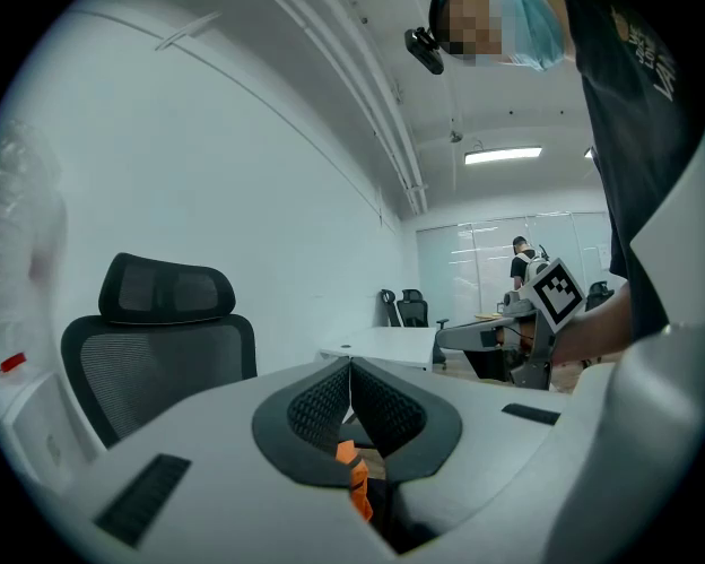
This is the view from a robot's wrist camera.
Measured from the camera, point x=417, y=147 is 2.7 m away.
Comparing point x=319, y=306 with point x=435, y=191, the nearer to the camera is point x=319, y=306.
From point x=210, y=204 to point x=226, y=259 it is 0.2 m.
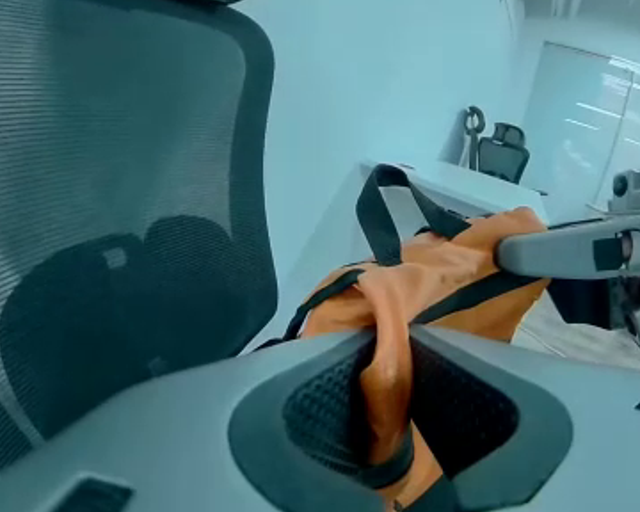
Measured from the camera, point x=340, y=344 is 0.1 m away.
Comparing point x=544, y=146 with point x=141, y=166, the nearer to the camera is point x=141, y=166.
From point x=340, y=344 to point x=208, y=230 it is 0.3 m.
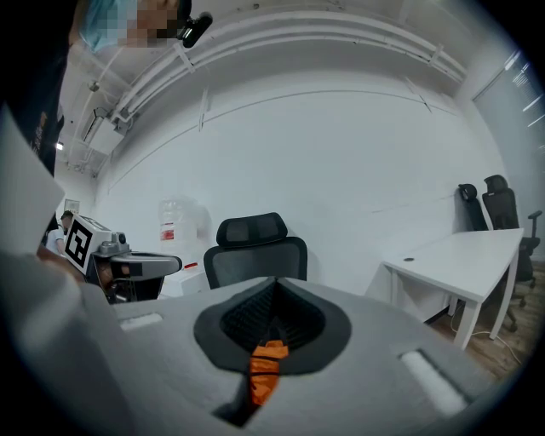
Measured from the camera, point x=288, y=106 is 0.9 m away.
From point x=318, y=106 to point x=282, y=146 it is 0.5 m.
